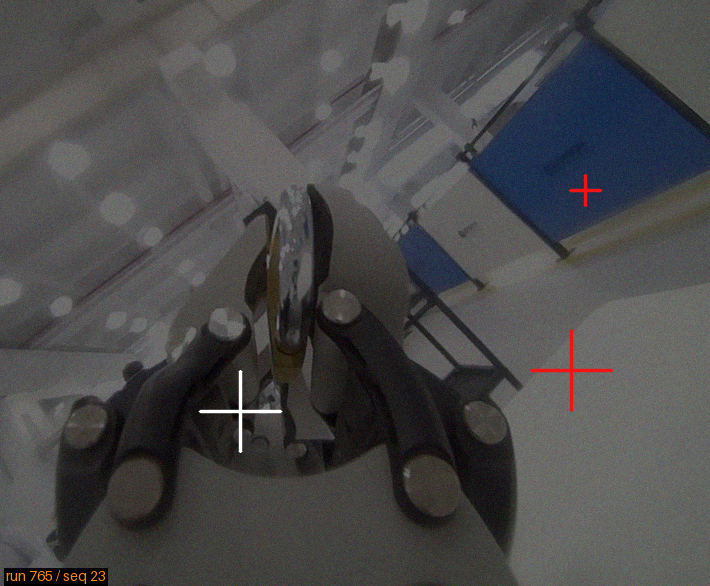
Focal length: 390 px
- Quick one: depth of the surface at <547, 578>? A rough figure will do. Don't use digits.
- One foot
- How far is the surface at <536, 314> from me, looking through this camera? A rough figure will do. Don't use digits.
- Ten feet
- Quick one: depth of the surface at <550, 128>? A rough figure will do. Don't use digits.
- Nine feet
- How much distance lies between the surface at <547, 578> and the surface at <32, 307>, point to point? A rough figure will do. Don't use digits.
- Sixteen feet
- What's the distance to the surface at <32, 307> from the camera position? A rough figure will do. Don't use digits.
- Twelve feet
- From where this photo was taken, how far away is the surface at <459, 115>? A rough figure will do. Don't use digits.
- Sixteen feet
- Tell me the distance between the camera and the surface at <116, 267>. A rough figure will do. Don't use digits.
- Fourteen feet
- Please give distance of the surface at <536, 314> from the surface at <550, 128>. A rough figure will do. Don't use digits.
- Four feet
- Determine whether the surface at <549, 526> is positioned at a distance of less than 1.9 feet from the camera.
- Yes
